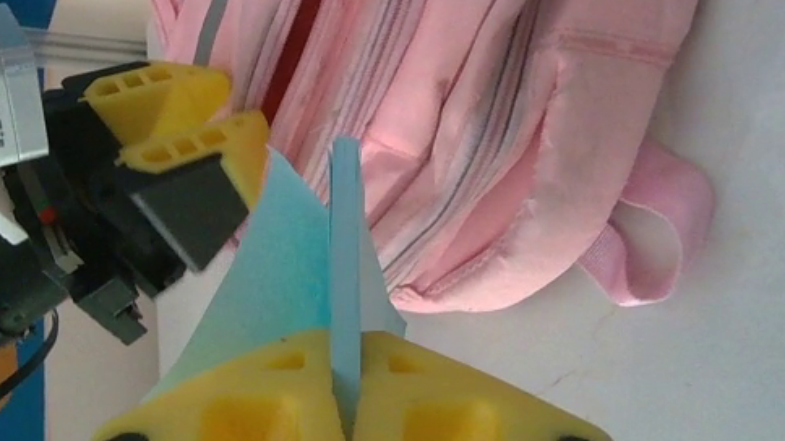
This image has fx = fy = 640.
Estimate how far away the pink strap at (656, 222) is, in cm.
24.3
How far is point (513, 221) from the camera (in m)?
0.240
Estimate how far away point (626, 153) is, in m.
0.229
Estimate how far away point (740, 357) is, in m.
0.214
